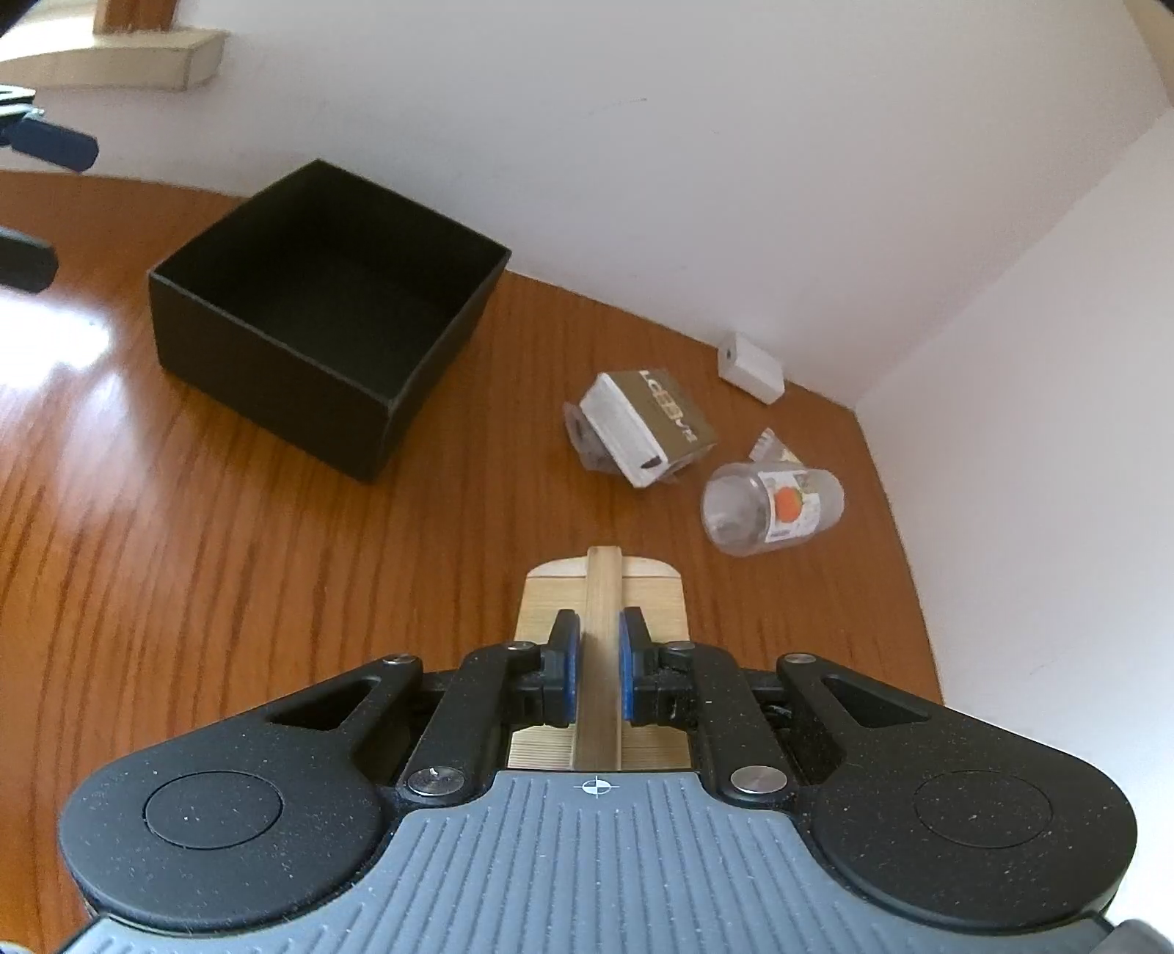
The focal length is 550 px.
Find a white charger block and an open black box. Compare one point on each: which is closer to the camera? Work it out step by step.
White charger block: at (753, 368), depth ~ 38.8 cm
Open black box: at (331, 309), depth ~ 25.5 cm
Compare the depths: 25.5 < 38.8
Closer: open black box
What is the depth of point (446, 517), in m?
0.235
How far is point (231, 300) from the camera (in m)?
0.220
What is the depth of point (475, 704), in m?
0.075
